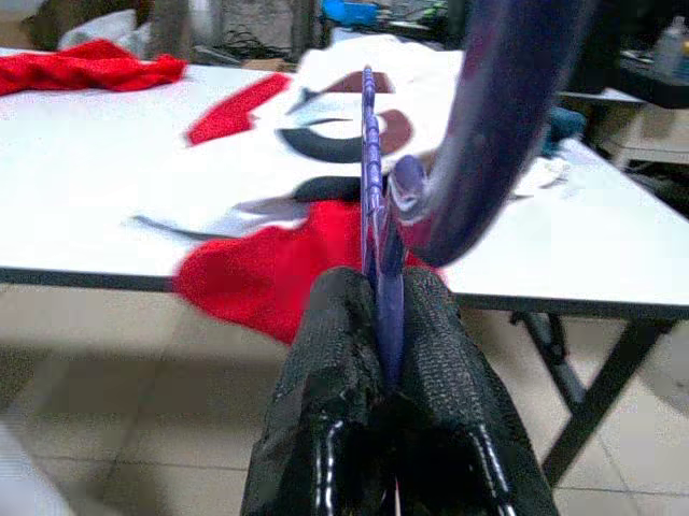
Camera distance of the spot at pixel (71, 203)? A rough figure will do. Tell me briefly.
The spot at pixel (71, 203) sits about 38 centimetres away.
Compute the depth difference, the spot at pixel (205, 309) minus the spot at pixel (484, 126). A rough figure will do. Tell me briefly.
21 centimetres, approximately.
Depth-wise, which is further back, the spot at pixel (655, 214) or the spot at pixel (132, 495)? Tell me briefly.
The spot at pixel (132, 495) is the more distant one.
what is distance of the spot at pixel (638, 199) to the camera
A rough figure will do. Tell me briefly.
That's 48 centimetres.
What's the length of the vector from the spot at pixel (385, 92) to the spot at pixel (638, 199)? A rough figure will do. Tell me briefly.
It's about 33 centimetres.
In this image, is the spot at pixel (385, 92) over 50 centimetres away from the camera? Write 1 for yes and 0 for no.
0
